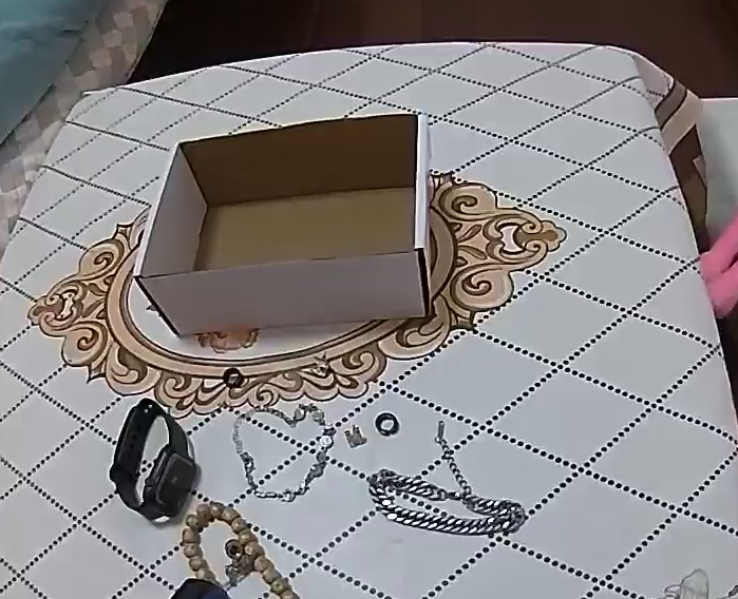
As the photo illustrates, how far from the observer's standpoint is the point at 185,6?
5.065ft

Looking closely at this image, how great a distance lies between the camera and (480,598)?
0.32m

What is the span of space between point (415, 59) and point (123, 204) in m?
0.28

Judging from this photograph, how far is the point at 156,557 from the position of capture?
1.166 feet

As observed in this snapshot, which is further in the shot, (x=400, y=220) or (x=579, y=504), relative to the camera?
(x=400, y=220)

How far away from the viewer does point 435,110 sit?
52.5 centimetres

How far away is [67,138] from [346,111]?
0.29 m

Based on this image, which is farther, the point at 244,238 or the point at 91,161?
the point at 91,161

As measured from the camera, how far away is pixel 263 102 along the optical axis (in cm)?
56.3

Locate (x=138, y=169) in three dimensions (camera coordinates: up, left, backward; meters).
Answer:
(0.117, 0.204, -0.541)

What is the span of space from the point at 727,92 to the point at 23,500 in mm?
1349

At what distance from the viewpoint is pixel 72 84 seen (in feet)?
2.12

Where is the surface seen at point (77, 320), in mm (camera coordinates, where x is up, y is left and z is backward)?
(-8, 224, -463)

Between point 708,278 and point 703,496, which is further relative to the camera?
point 708,278

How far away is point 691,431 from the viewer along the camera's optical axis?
0.34 metres

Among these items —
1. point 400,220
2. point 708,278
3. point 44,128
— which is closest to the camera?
point 400,220

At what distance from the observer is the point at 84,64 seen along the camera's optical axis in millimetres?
668

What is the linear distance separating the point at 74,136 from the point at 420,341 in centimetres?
42.4

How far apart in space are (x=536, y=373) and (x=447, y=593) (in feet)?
0.47

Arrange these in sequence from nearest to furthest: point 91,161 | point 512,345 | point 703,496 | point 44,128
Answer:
point 703,496
point 512,345
point 91,161
point 44,128

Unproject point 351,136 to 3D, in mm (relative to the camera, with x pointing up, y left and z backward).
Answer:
(112, 15, -441)

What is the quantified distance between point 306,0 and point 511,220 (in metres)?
1.25

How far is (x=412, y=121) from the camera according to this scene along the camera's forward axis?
16.82 inches
